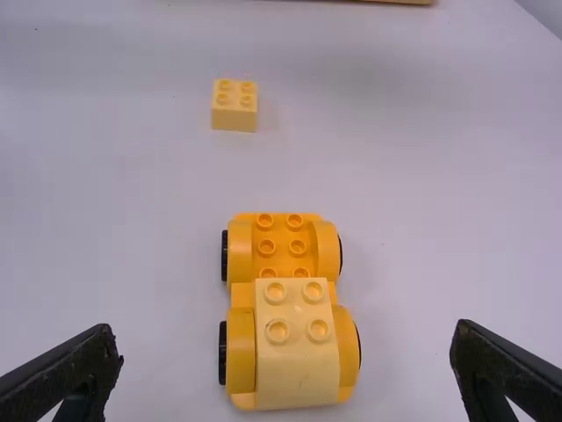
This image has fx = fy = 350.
Input: Estimate the distance between the fingertips and the car. In inches, please.
Output: 3.4 inches
Input: What's the left-right, up-down, front-back correction to get the jaws on the loose block at column 234, row 106, in inches?
Output: 1.4 inches to the left; 1.4 inches up; 7.1 inches forward
Input: Seen from my wrist camera, is the pale yellow block at column 297, row 352 above or below my line, and how far, in inches?
Output: 1.3 inches down
Input: remaining gripper advance to the pale yellow block at column 297, row 352, in inches?
Output: 1.0 inches
